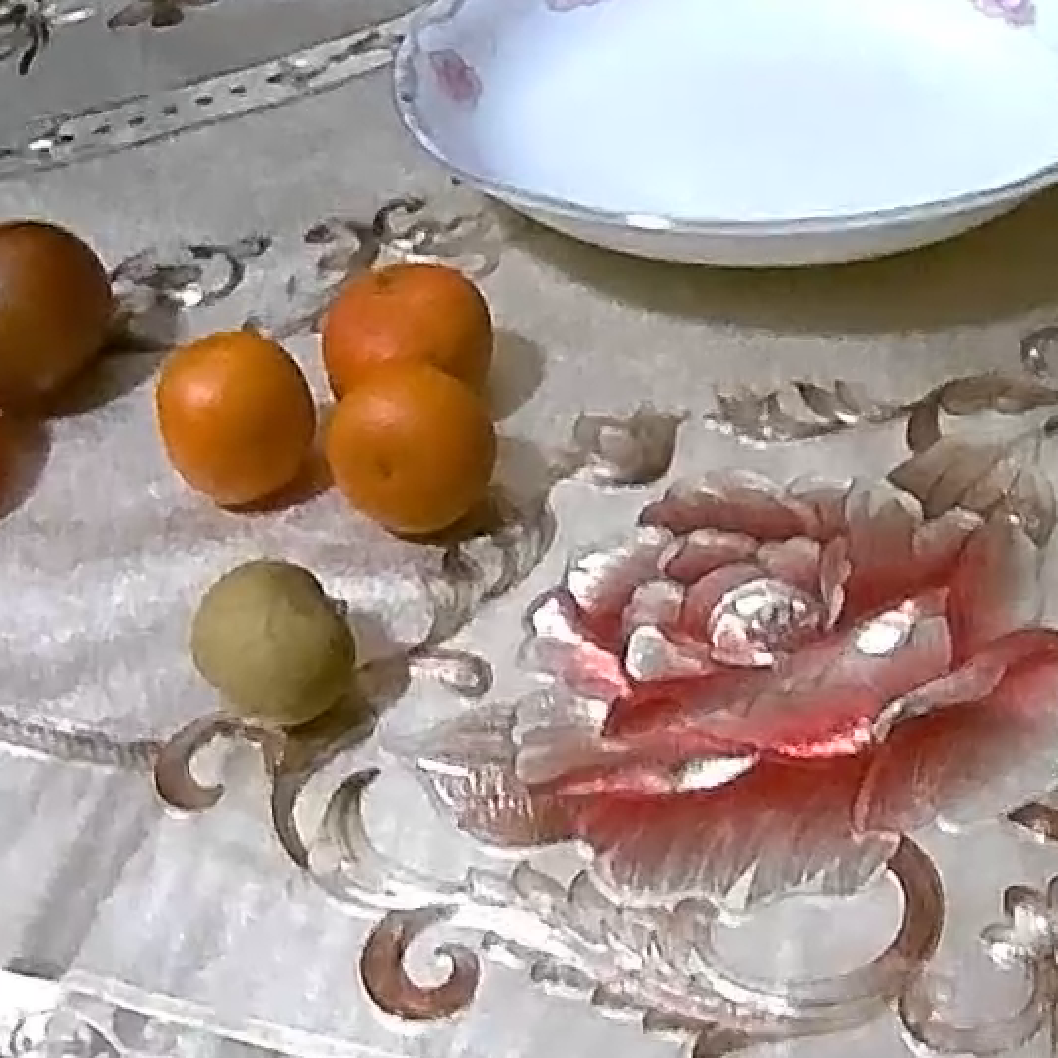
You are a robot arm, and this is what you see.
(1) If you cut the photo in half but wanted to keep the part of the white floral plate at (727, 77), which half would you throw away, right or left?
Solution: left
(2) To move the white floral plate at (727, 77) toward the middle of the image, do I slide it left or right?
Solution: left
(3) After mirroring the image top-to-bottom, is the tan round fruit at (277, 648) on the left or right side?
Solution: left
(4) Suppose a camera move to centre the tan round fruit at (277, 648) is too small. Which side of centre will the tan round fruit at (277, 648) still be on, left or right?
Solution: left
